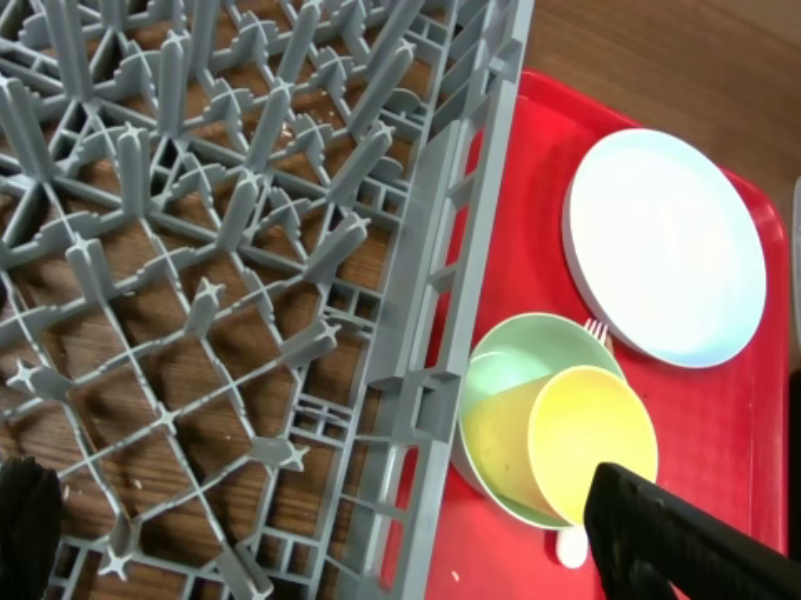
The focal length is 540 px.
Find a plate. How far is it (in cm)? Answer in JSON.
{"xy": [661, 239], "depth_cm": 41.5}
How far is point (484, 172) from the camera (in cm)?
26.1
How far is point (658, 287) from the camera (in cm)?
40.3
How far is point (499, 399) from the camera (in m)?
0.289
